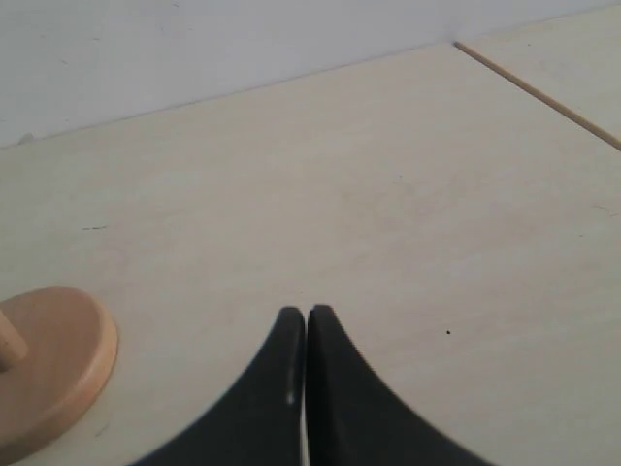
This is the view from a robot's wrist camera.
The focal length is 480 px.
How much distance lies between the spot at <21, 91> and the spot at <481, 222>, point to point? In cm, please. Around 54.8 cm, point to point.
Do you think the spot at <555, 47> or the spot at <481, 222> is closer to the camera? It looks like the spot at <481, 222> is nearer.
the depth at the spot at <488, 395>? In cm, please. 26.7 cm or so.
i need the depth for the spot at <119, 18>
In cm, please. That's 56.6 cm.
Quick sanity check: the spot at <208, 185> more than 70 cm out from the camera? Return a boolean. false
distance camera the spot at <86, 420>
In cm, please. 29.2 cm, roughly.
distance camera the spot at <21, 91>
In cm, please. It's 58.5 cm away.
